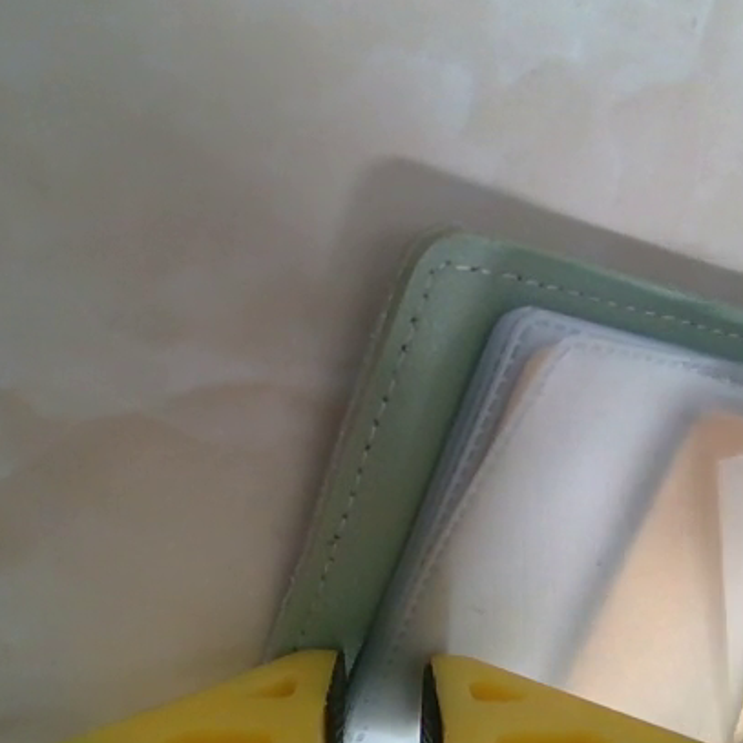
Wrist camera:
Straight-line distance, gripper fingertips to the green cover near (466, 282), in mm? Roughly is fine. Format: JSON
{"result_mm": 53}
